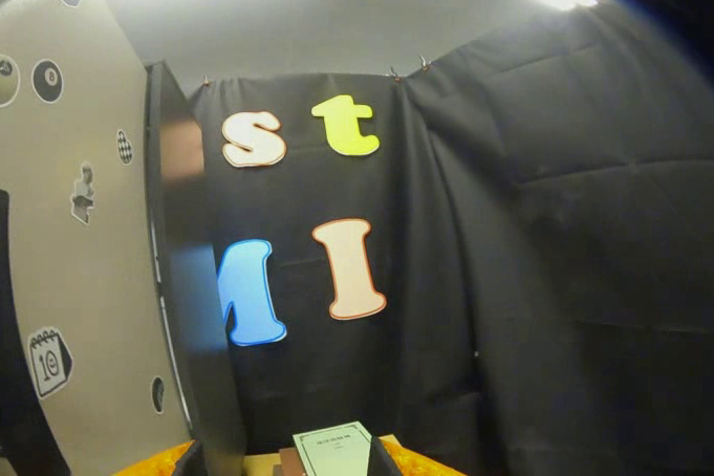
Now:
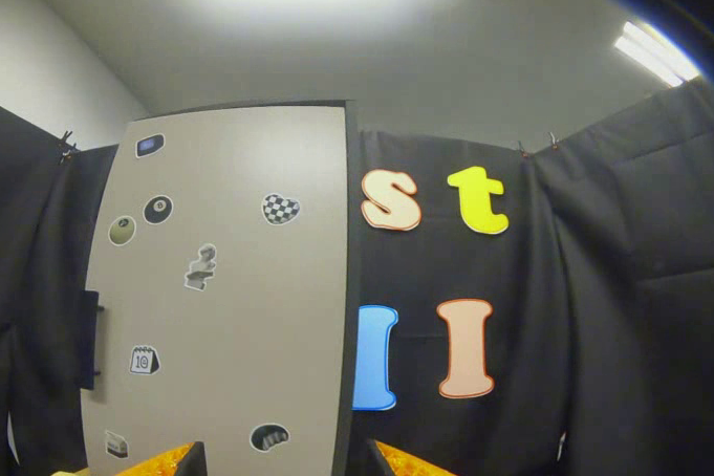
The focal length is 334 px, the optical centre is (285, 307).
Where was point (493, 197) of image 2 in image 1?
[361, 121]
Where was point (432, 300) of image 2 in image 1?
[306, 226]
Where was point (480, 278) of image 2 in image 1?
[355, 198]
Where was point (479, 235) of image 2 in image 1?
[349, 158]
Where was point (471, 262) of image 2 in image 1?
[343, 185]
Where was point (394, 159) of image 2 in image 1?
[255, 101]
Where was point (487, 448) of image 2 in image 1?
[394, 367]
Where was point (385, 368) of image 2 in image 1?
[268, 299]
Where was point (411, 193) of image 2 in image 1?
[274, 129]
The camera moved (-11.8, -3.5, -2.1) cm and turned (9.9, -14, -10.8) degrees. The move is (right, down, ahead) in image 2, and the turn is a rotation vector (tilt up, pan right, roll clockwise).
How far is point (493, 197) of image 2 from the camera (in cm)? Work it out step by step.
Same point in image 1: (361, 121)
Lens distortion: too large to triangulate
Depth ≈ 85.7 cm
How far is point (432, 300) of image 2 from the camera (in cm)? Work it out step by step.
Same point in image 1: (306, 226)
Lens distortion: too large to triangulate
Depth ≈ 84.7 cm
